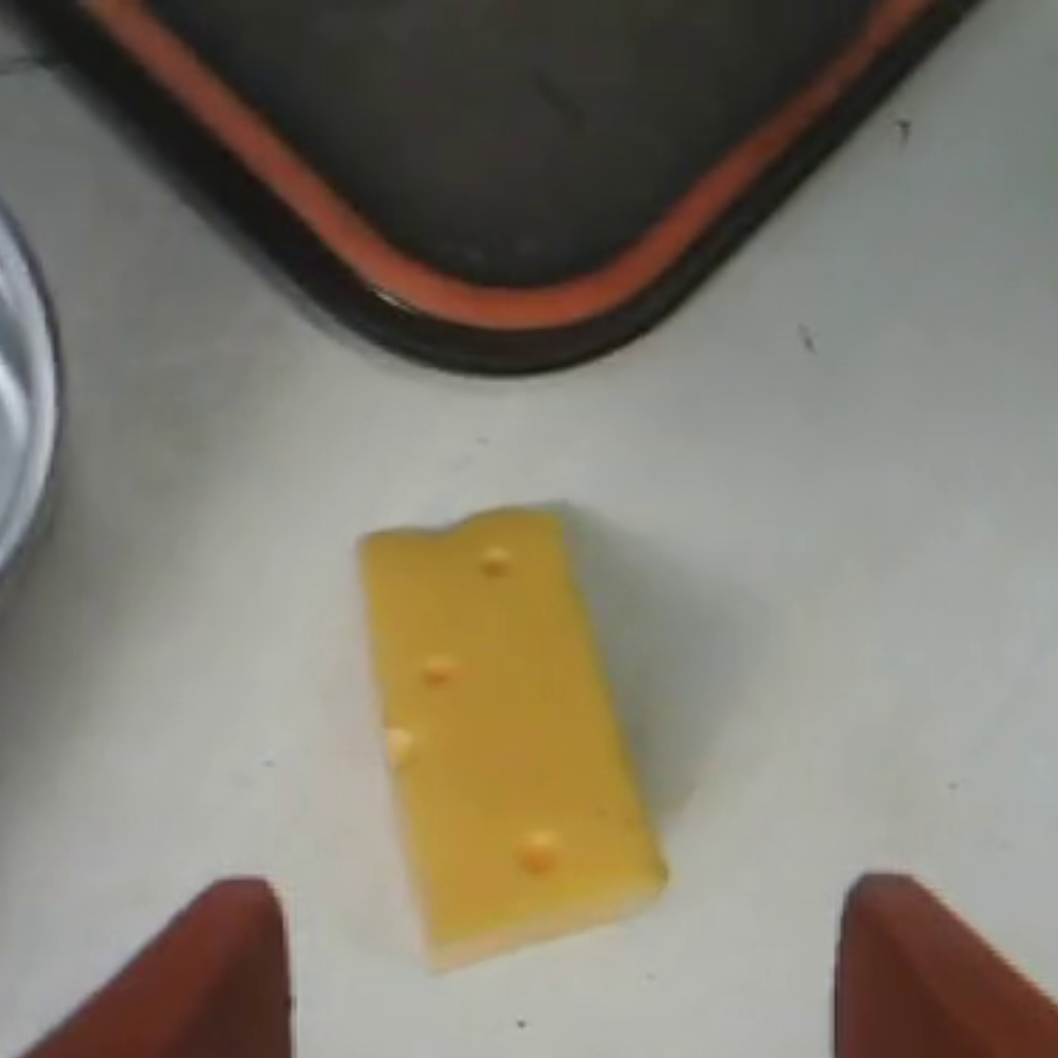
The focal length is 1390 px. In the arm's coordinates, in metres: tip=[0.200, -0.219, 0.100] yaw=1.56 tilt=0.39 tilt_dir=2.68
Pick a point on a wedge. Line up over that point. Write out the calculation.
Wedge: pixel (504, 731)
Spot straight below the gripper: (475, 854)
Error right in the image ≈ 0.006 m
Error up in the image ≈ 0.015 m
Image right, in the arm's axes = (cos(yaw), sin(yaw)) = (cos(1.56), sin(1.56)) = (0.011, 1.000)
Image up, in the arm's axes = (-sin(yaw), cos(yaw)) = (-1.000, 0.011)
Move = error right × image right + error up × image up = 0.006 × (0.011, 1.000) + 0.015 × (-1.000, 0.011) = (-0.015, 0.006) m
Target = tip + move = (0.200, -0.219) + (-0.015, 0.006) = (0.185, -0.213) m
Distance to move = √((-0.015)² + 0.006²) = 0.016 m
Already lined up (within 0.02 m)? 0.016 < 0.02, so yes
